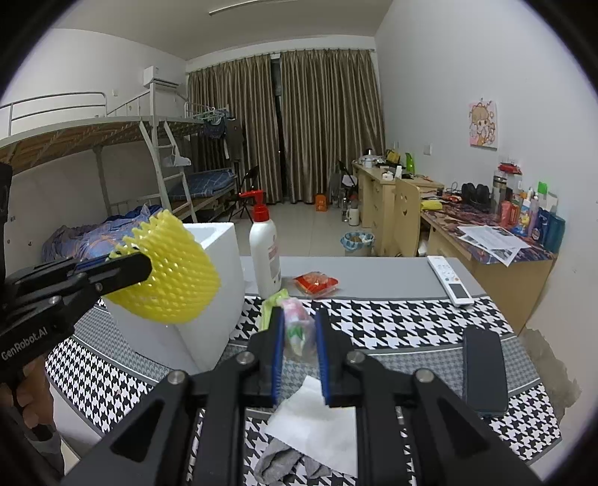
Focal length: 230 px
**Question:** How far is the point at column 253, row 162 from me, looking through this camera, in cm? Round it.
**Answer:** Looks like 364 cm.

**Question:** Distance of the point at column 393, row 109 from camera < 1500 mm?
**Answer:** no

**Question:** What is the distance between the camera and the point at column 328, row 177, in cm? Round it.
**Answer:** It's 364 cm away.

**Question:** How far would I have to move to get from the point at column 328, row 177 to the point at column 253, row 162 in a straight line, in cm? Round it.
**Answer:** 129 cm

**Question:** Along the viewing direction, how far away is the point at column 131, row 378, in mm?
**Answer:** It's 246 mm away.

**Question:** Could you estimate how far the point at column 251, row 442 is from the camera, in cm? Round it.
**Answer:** 19 cm or so.

